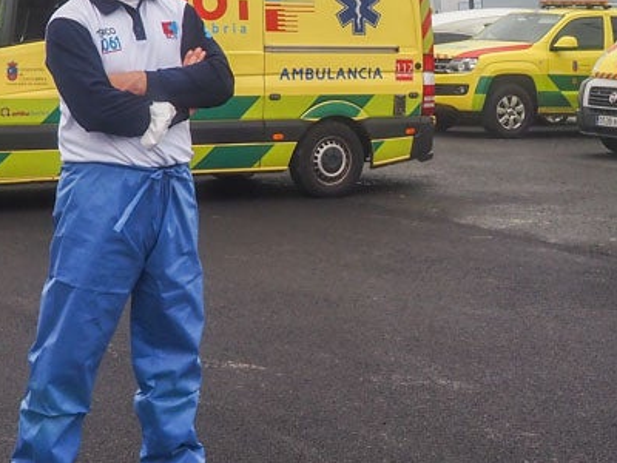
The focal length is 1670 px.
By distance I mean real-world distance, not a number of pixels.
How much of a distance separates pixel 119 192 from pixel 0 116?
26.4 ft

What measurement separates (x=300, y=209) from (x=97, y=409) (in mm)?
7030

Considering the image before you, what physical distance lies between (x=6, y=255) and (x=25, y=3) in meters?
2.70

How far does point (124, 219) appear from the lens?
4.95 meters

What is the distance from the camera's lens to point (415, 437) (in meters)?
6.16

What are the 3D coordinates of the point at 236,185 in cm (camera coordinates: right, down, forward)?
(-65, -42, 1545)

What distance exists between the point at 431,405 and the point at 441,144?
13.5 meters

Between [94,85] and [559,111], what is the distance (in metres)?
16.8

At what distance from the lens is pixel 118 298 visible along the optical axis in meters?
5.02

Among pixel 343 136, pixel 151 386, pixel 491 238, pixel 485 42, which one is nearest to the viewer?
pixel 151 386

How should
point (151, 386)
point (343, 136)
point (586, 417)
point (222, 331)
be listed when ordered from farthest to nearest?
point (343, 136) → point (222, 331) → point (586, 417) → point (151, 386)

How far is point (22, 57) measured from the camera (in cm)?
1280

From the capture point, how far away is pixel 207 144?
1369 centimetres

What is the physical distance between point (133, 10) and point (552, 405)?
2543 millimetres

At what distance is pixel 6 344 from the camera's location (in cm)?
792

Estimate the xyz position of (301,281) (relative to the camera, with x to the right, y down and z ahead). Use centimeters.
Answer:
(-4, 29, 980)

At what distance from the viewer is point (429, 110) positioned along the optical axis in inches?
586

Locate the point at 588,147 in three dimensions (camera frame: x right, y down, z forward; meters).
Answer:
(3.30, -0.99, 19.46)

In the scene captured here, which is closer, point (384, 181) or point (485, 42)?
point (384, 181)

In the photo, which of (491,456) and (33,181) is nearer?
(491,456)

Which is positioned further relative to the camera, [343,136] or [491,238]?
[343,136]

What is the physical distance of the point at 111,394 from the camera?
6.85 meters

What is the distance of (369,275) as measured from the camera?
10036 mm
